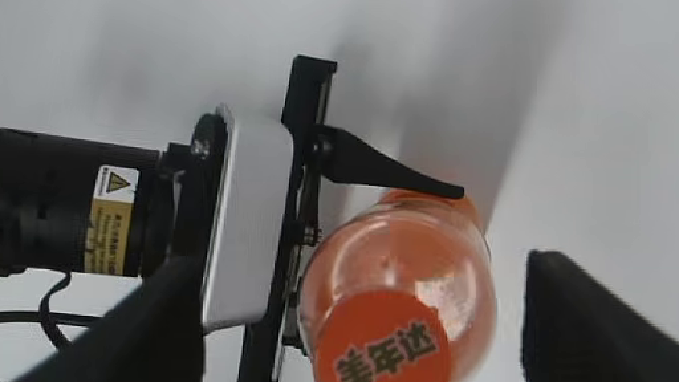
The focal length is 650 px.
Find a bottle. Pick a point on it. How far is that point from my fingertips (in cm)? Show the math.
Where the fingertips would meet: at (365, 304), depth ≈ 12.1 cm
Bottle: at (397, 308), depth ≈ 14.1 cm
Forward = object depth − fingertip depth = 14.1 − 12.1 = 2.0 cm
Right of the fingertips ≈ 0.7 cm
Down from the fingertips ≈ 0.5 cm
Distance = √(forward² + right² + down²) = √(2.0² + 0.7² + 0.5²) = 2.2 cm
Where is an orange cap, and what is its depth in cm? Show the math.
Pixel: (382, 358)
Edges: (314, 361), (450, 361)
Size in the image = 450 − 314 = 136 px
Physical size ≈ 2.9 cm
Distance from the camera = focal length × physical size ÷ size in the image = 650 × 2.9 ÷ 136 = 13.9 cm
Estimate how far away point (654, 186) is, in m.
0.355
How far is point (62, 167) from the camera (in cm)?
26.2
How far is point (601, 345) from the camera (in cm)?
8.7
